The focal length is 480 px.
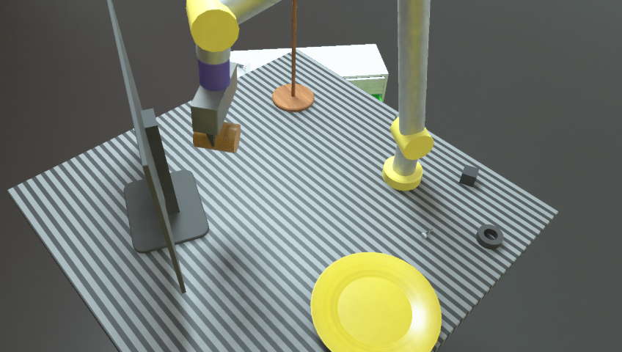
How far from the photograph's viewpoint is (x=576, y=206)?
241.1cm

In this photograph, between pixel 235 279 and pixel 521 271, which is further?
pixel 521 271

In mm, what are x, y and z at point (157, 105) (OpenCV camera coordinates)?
(-896, -408, 2822)

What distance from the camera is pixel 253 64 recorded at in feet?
7.374

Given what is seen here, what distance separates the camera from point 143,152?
68.5cm

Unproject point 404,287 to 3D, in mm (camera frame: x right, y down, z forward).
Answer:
(198, 237, 1026)

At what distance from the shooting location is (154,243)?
1074 mm

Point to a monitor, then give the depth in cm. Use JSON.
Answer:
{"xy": [137, 191], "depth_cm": 117.5}

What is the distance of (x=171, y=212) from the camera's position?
1126mm

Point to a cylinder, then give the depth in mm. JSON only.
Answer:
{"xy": [221, 141], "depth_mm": 958}

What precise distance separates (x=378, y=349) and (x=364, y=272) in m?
0.171

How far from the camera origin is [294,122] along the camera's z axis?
4.553 ft

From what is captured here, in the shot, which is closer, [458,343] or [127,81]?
[127,81]

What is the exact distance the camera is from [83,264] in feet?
3.424

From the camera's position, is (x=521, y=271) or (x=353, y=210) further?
(x=521, y=271)

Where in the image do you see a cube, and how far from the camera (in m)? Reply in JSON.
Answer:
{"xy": [469, 175], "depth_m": 1.218}

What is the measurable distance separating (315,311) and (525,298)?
142.5 centimetres

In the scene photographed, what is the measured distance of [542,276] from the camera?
2126 mm

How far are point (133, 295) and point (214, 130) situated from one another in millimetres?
401

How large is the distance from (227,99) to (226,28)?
166 millimetres
